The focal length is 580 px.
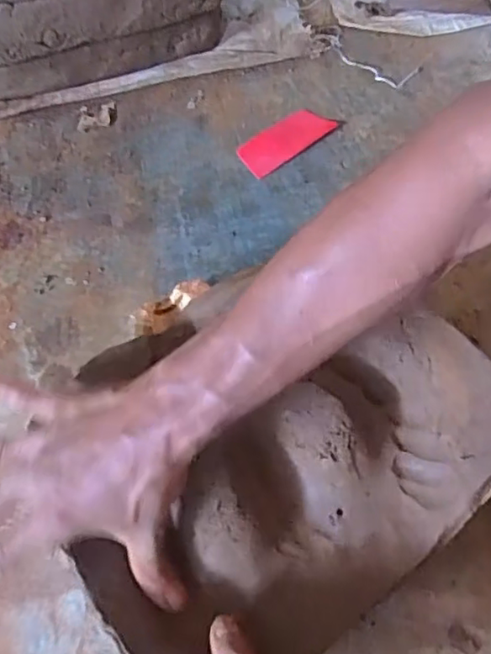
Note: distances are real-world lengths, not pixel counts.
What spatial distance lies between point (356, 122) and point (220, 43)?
0.19 m

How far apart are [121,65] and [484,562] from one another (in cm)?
59.7

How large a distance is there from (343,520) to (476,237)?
0.22m

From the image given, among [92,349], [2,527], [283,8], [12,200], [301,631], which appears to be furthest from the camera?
[283,8]

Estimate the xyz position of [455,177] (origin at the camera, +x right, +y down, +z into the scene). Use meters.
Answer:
(0.108, -0.077, 0.291)

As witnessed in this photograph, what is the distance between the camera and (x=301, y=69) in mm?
641

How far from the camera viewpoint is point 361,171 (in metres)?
0.59

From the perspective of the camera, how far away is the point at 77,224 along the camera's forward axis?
57.6 cm

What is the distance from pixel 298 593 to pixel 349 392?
0.14 metres

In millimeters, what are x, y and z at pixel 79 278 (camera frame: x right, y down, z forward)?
(-158, -48, 552)

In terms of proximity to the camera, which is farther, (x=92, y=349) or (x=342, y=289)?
(x=92, y=349)

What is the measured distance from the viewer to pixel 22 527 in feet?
1.21

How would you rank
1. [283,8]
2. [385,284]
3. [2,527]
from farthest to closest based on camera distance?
[283,8], [2,527], [385,284]

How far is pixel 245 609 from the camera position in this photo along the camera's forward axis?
0.41 meters

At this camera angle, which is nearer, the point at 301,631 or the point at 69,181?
the point at 301,631

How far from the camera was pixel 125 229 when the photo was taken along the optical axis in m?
0.57

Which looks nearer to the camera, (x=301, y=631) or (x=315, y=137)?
(x=301, y=631)

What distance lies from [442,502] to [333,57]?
493 mm

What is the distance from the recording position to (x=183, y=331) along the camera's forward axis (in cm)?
47.8

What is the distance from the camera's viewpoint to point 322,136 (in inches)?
23.85

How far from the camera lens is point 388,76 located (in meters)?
0.64

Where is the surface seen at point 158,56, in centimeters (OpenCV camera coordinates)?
(-10.2, -31.7, 64.4)

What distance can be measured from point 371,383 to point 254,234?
0.635 ft
